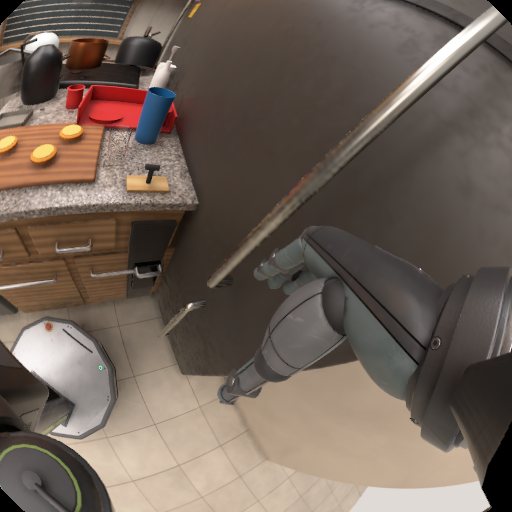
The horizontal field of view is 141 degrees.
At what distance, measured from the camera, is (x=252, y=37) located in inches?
14.20

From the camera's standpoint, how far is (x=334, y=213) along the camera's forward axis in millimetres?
296

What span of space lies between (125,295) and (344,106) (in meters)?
1.27

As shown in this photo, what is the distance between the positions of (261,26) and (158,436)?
182.4 cm

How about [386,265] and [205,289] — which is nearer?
[386,265]

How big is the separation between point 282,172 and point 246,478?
1.72m

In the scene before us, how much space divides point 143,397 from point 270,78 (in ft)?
4.81

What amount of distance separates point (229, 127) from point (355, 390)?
2.877 ft

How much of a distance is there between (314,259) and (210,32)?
1.12 m

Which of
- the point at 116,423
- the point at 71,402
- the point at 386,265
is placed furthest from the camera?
the point at 116,423

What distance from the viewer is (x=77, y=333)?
0.66 metres

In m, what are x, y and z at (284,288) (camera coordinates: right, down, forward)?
(0.034, 0.039, 0.243)

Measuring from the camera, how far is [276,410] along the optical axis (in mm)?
834

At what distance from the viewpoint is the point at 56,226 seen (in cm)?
38.8

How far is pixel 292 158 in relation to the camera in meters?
0.34

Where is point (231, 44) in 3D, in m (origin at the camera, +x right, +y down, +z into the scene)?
(-0.081, -0.703, 0.431)

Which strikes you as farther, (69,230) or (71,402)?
(71,402)

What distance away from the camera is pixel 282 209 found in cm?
25.0

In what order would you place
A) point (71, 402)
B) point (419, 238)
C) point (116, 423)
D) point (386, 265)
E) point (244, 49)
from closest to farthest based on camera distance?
1. point (386, 265)
2. point (419, 238)
3. point (244, 49)
4. point (71, 402)
5. point (116, 423)

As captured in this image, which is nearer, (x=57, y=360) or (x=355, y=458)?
(x=355, y=458)

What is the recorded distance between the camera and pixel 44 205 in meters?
0.31

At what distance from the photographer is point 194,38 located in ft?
2.13

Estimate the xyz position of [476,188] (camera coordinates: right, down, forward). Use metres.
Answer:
(0.259, -0.079, 0.135)
